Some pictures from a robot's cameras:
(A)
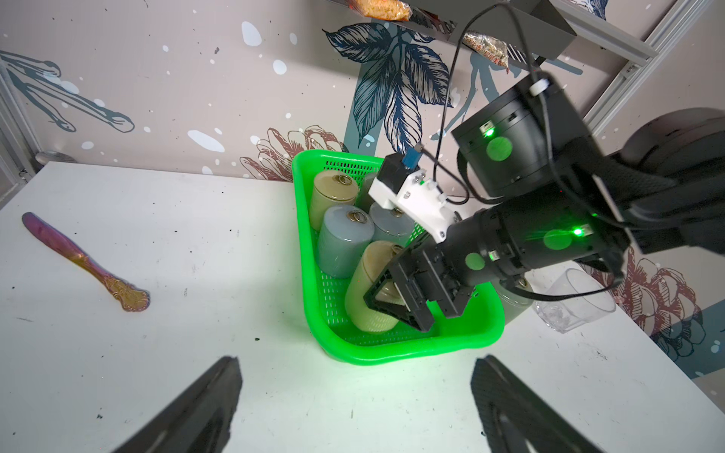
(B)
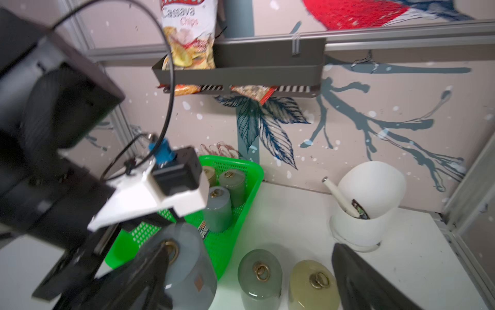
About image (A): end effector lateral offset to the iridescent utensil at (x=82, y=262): left: 35.3 cm
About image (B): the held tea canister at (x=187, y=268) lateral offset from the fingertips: left: 6.4 cm
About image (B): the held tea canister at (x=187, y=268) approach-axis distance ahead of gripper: 4.8 cm
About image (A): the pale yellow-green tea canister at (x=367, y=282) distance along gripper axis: 16.2 cm
